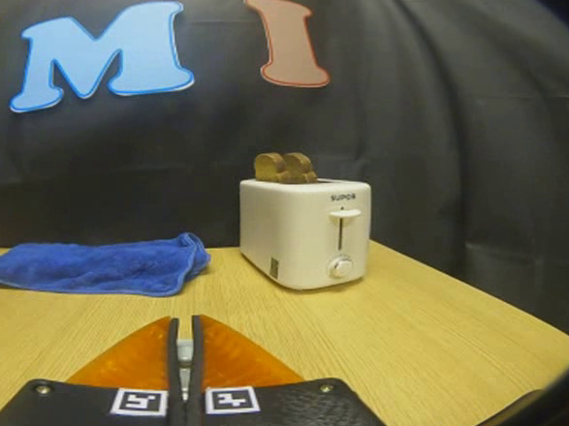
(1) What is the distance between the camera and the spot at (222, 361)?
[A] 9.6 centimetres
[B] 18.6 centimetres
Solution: A
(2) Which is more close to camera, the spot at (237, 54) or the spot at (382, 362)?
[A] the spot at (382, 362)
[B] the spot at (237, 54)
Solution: A
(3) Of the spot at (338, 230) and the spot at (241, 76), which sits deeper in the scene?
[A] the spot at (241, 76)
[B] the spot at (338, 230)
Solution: A
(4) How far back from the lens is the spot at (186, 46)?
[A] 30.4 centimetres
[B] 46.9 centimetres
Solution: B
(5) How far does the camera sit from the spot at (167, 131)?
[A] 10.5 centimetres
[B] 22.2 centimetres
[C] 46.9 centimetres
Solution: C
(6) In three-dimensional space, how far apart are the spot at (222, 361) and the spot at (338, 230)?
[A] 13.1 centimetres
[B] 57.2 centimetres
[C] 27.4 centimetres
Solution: C
